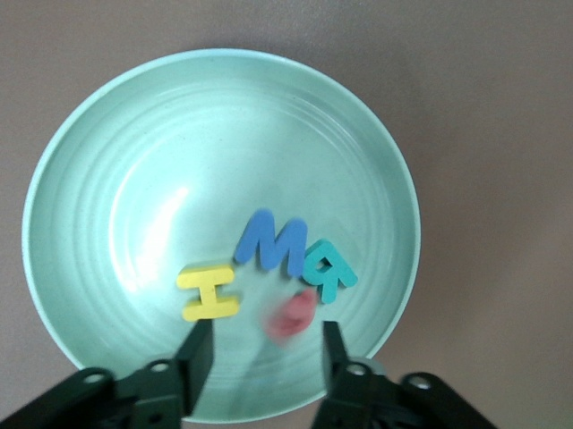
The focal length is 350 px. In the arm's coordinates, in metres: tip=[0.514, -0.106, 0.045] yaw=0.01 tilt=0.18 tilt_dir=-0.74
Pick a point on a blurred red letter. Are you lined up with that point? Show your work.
Blurred red letter: pixel (293, 315)
Spot straight below the gripper: (261, 306)
Gap right in the image: about 0.018 m
Gap up in the image: about -0.006 m
Image right, in the arm's axes = (cos(yaw), sin(yaw)) = (cos(0.01), sin(0.01)) = (1.000, 0.010)
Image up, in the arm's axes = (-sin(yaw), cos(yaw)) = (-0.010, 1.000)
Move = gap right * image right + gap up * image up = 0.018 * (1.000, 0.010) + (-0.006) * (-0.010, 1.000) = (0.018, -0.006) m
Goal = tip + move = (0.514, -0.106) + (0.018, -0.006) = (0.532, -0.112) m
Length of the move = sqrt(0.018^2 + (-0.006)^2) = 0.019 m
Lined up (within 0.02 m)? 0.019 < 0.02, so yes
